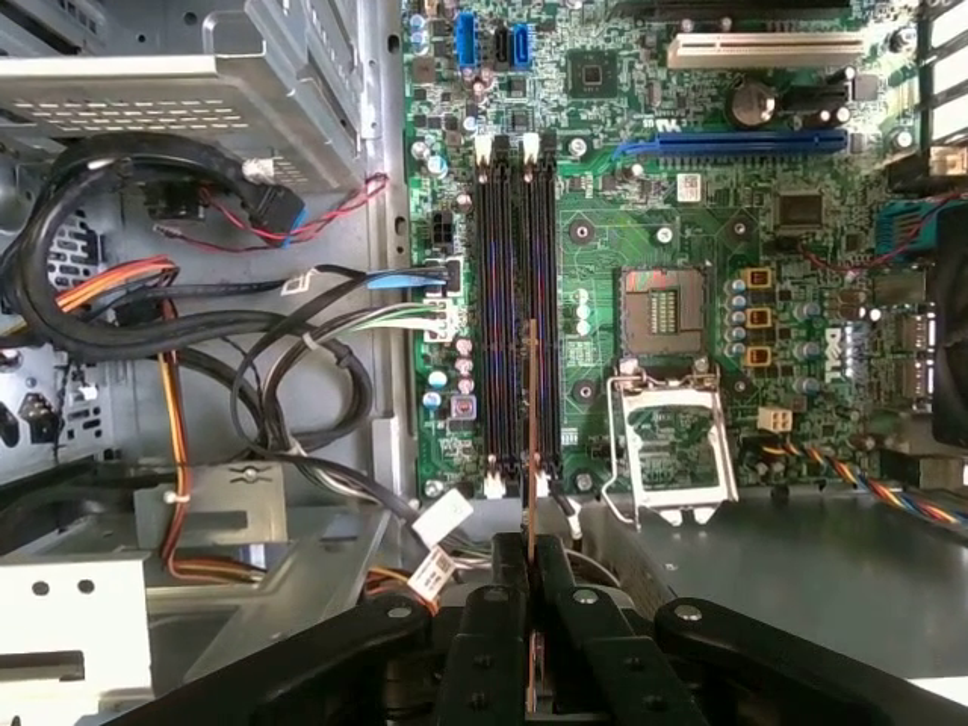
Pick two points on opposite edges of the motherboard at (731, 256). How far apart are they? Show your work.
Actual span ≈ 21.3 cm
Edges: (446, 263), (914, 252)
Span in pixels = √((914 - 446)² + (263 - 252)²) = 468 px
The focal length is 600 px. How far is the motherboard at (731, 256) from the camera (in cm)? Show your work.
Distance from the camera = focal length × actual span / span in pixels = 600 × 21.3 / 468 = 27.3 cm
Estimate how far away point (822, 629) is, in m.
0.175
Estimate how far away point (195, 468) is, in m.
0.235
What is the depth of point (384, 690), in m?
0.101
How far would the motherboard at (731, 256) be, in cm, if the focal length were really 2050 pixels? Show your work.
Distance from the camera = focal length × actual span / span in pixels = 2050 × 21.3 / 468 = 93.3 cm
